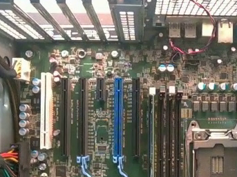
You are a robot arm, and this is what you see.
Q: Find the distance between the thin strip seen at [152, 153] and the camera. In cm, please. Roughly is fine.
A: 31 cm
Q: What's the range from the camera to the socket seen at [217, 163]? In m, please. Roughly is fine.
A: 0.30 m
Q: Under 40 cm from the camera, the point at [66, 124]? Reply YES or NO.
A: YES
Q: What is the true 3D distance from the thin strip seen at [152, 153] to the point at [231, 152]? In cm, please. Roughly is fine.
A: 9 cm
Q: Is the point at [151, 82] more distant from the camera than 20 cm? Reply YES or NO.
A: YES
